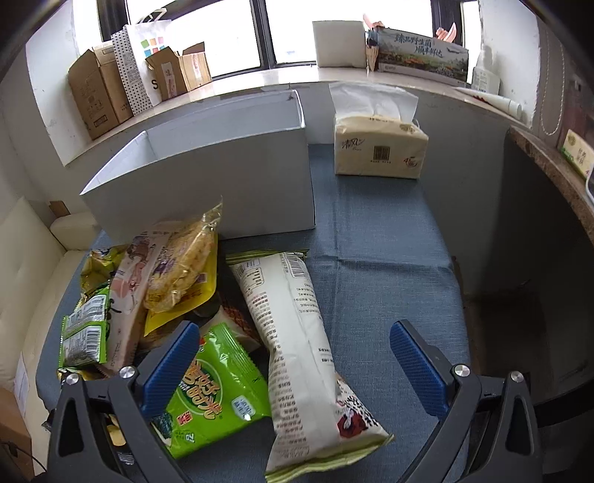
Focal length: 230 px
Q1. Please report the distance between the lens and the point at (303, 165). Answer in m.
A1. The point at (303, 165) sits about 0.196 m away.

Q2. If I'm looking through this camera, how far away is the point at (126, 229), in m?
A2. It's roughly 0.240 m from the lens.

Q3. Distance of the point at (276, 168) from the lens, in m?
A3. Roughly 0.198 m from the viewpoint.

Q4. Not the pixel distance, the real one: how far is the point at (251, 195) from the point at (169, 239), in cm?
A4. Straight line: 9.4 cm.

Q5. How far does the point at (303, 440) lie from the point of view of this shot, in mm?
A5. Around 89 mm.

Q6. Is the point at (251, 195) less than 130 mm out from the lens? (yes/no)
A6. No.

